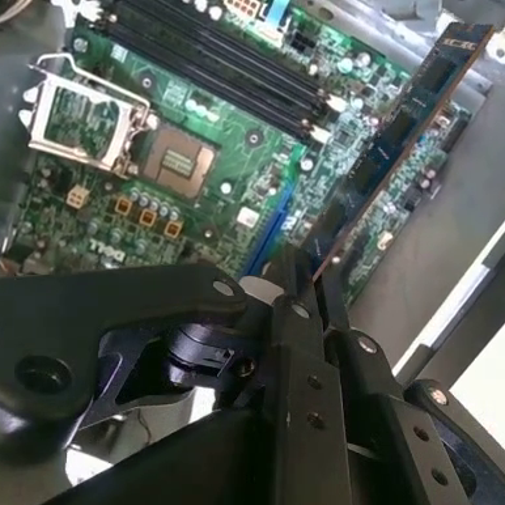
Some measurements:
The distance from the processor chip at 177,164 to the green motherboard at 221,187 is 3.3 centimeters.
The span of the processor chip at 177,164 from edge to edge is 4.0 centimeters.
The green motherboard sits 35.2 centimeters from the camera.
